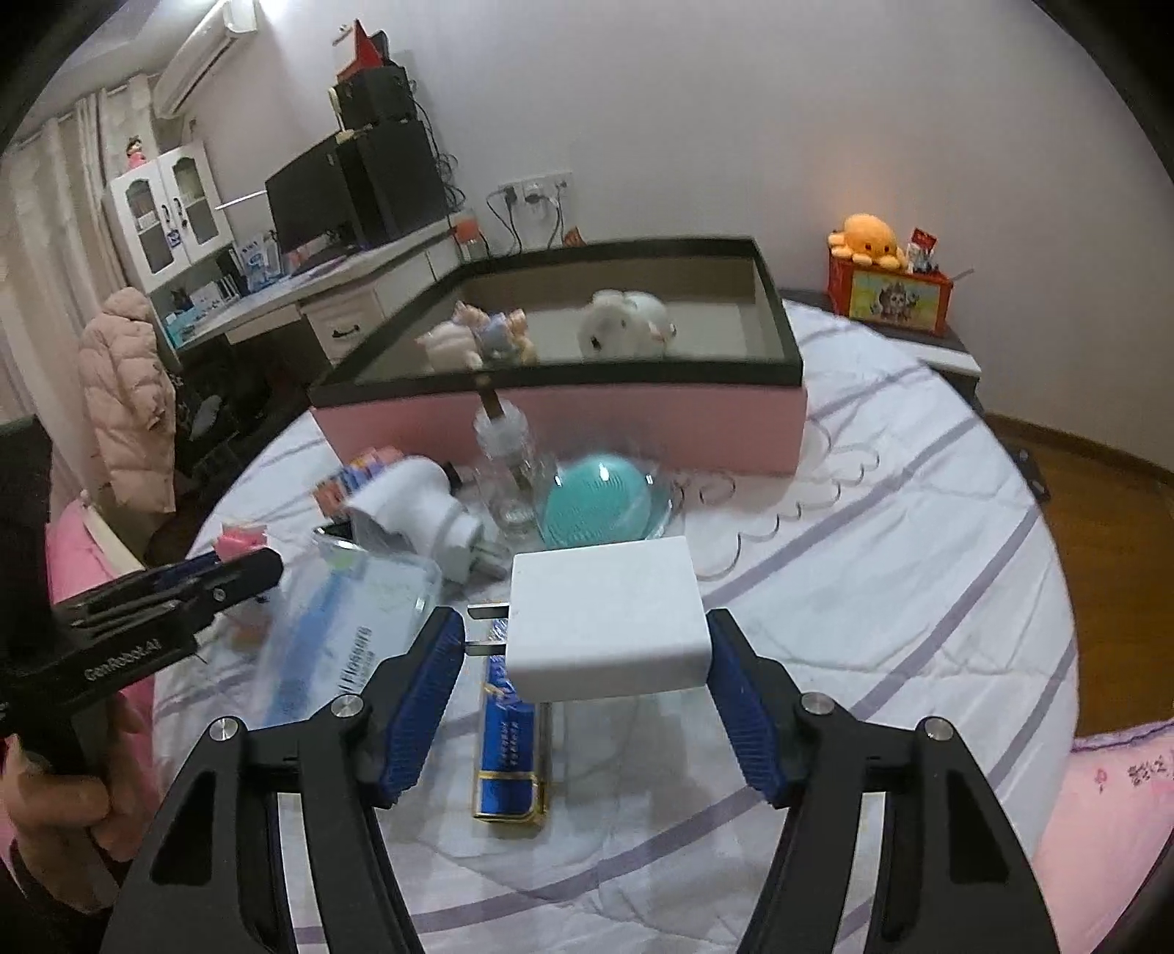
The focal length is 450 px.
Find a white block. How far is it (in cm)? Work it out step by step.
Position in the image: (609, 621)
Edges: (507, 632), (704, 610)
Apparent size = sqrt((704 - 507)^2 + (632 - 610)^2) = 198 px
Real size: about 4.7 cm
Depth = focal length * real size / apparent size = 450 * 4.7 / 198 = 10.7 cm
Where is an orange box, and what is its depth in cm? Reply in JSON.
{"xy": [902, 299], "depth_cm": 82.1}
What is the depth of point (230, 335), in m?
1.211
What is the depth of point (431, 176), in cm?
106.9
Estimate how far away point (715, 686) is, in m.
0.098
